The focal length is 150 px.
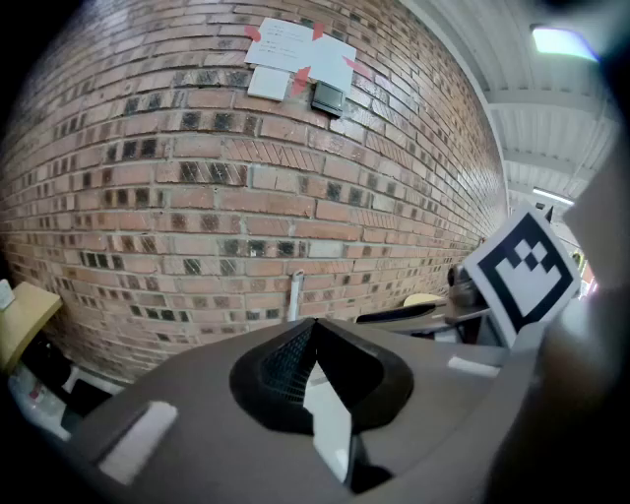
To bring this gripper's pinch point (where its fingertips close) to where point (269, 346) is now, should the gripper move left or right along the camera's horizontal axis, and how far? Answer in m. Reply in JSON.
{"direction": "left", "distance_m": 0.032}

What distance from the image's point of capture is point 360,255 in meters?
0.528

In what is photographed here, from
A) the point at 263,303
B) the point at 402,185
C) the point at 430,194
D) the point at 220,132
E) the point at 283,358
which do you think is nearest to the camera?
the point at 283,358

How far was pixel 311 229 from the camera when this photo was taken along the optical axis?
41.9 cm

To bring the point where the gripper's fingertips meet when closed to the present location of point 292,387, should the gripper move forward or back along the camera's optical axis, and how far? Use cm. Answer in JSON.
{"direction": "back", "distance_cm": 3.8}

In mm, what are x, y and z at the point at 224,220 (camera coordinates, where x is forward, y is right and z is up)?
(323, -221, 70)

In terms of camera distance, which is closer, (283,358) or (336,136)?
(283,358)

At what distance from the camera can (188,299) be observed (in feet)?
1.119

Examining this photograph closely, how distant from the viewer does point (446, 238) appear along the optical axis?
31.98 inches

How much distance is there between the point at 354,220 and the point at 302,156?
0.811 feet

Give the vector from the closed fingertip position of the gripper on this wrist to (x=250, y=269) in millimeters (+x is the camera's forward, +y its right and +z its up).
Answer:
(280, -190, 0)

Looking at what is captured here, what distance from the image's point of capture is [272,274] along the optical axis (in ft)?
1.379

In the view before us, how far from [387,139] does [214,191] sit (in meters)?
0.546

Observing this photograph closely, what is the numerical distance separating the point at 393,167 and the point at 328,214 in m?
0.305

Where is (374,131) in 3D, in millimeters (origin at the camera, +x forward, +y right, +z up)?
(380, 185, 378)

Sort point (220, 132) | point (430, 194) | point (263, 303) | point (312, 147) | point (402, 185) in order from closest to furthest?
point (220, 132), point (312, 147), point (263, 303), point (402, 185), point (430, 194)

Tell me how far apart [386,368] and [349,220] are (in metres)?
0.441

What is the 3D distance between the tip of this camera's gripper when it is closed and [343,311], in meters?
0.545

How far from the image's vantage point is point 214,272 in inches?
13.84

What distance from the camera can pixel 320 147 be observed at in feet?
1.128

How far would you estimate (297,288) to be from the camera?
0.449 m

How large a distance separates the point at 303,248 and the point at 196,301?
359mm

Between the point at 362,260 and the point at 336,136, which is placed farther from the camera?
the point at 362,260

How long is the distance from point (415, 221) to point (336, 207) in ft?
1.433

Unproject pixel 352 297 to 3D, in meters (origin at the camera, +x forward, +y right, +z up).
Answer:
(0.594, 0.153, -0.200)

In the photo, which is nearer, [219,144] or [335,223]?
[219,144]

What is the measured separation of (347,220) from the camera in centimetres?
45.5
